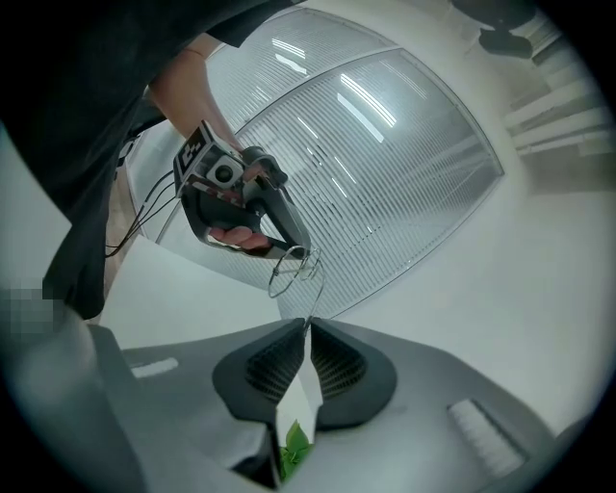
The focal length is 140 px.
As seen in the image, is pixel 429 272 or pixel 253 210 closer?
pixel 253 210

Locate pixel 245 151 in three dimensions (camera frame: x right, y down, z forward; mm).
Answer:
(-77, -114, 153)

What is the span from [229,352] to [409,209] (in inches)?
31.42

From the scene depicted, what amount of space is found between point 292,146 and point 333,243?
53.2cm

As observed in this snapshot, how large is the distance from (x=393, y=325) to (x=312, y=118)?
1.096m

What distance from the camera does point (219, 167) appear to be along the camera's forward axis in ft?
0.402

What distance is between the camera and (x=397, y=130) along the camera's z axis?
1.855 ft

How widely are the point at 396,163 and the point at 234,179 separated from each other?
0.755 m

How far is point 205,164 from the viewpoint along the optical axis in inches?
4.44

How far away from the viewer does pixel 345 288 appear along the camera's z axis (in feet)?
2.229

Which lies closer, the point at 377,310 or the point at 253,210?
the point at 253,210

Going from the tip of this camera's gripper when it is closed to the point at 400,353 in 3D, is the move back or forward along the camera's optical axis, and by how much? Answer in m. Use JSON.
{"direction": "back", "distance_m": 0.054}

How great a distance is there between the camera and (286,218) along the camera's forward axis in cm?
16.2

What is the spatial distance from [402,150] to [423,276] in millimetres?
622

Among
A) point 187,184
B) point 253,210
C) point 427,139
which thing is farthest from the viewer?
point 427,139

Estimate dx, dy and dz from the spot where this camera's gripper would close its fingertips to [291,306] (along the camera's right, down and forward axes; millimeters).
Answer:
(-83, 262, 601)

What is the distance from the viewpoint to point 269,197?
0.167 m

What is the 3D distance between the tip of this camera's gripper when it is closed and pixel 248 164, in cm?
16.7

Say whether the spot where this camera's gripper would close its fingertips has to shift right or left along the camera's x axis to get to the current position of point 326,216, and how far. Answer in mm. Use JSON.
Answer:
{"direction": "right", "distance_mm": 91}

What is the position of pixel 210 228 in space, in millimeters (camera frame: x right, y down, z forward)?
(-102, -17, 134)

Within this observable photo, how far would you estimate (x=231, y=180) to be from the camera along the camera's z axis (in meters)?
0.137

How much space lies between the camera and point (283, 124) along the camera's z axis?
65.1cm

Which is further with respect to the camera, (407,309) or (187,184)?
(407,309)

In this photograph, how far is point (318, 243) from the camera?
0.687 metres

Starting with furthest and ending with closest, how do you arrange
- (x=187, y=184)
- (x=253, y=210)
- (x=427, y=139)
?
(x=427, y=139) → (x=253, y=210) → (x=187, y=184)

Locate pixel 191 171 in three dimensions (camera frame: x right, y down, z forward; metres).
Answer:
(-0.113, -0.070, 0.108)

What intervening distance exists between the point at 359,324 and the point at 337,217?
0.509m
